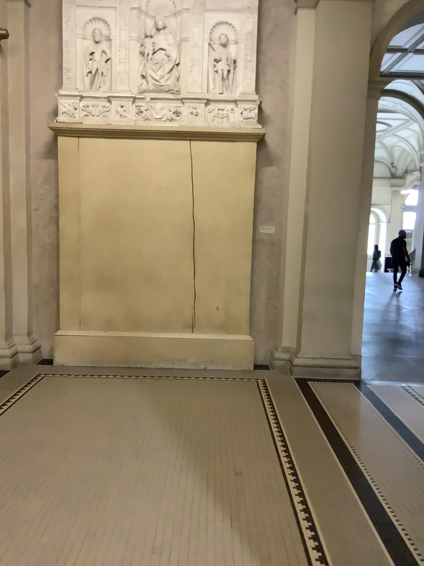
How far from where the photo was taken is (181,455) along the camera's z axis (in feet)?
10.7

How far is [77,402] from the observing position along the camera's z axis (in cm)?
413

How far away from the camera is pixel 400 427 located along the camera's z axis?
3775 millimetres

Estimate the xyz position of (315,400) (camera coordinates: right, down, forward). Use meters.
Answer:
(0.97, 1.14, 4.35)

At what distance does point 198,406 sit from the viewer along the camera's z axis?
13.5 ft

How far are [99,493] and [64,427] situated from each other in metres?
0.99

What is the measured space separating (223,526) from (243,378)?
2.46m

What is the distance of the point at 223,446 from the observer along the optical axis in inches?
134

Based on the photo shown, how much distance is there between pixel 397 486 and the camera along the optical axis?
2.92 meters

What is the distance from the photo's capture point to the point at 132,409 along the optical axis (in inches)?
158

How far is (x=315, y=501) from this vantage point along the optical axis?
8.96ft

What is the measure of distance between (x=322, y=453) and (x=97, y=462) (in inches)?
61.4

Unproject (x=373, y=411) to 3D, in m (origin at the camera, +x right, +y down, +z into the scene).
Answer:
(1.43, 1.18, 4.12)

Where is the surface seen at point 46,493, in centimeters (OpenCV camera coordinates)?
(-96, 127, 275)

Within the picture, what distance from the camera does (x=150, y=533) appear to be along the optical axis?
2.44m
